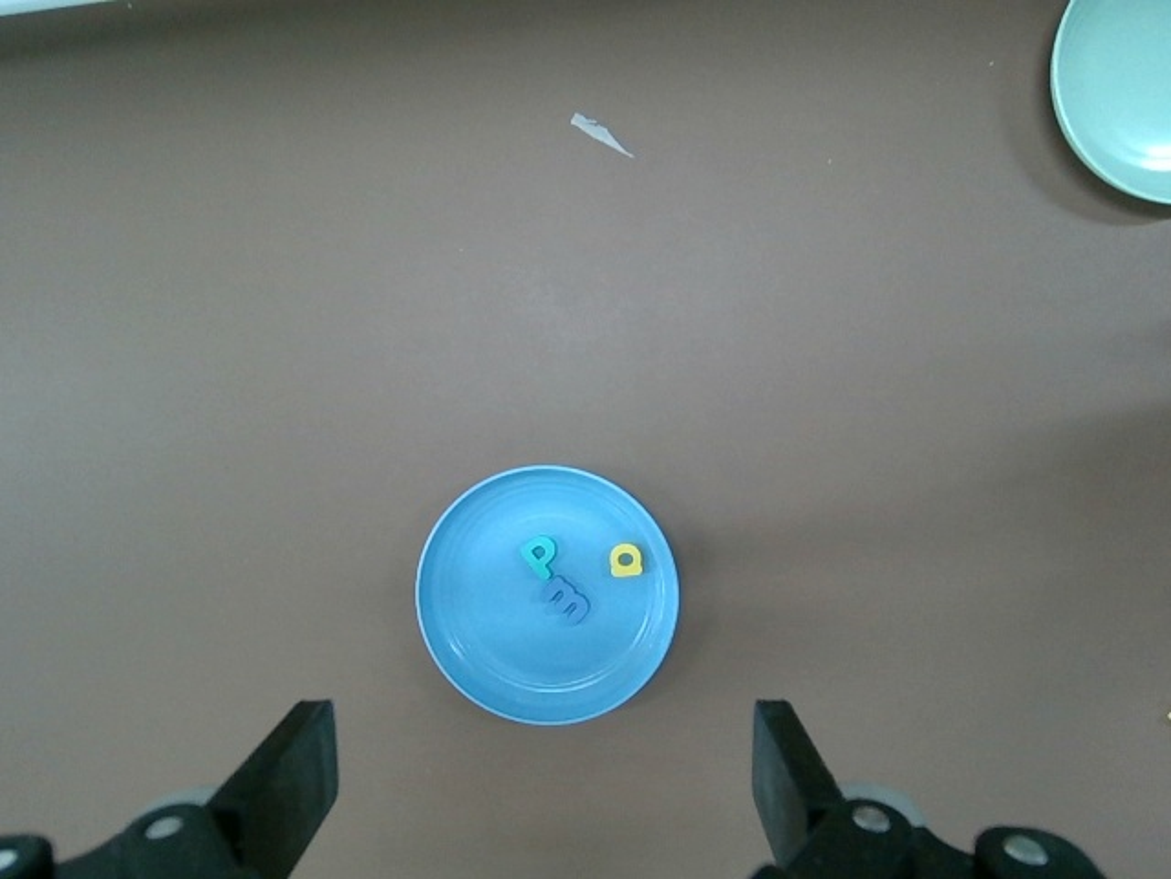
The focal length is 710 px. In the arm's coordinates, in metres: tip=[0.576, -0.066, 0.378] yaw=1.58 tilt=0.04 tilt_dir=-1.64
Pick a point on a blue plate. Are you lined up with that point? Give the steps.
Blue plate: pixel (513, 660)
Spot straight below the gripper: (598, 488)
Offset right in the image ≈ -0.068 m
Offset up in the image ≈ -0.134 m
Image right, in the arm's axes = (cos(yaw), sin(yaw)) = (cos(1.58), sin(1.58)) = (-0.009, 1.000)
Image up, in the arm's axes = (-sin(yaw), cos(yaw)) = (-1.000, -0.009)
Move = offset right × image right + offset up × image up = -0.068 × (-0.009, 1.000) + (-0.134) × (-1.000, -0.009) = (0.135, -0.067) m
Target = tip + move = (0.576, -0.066) + (0.135, -0.067) = (0.711, -0.133) m
Distance to move = √(0.135² + (-0.067)²) = 0.151 m
Lined up (within 0.02 m)? 0.151 ≥ 0.02, so no
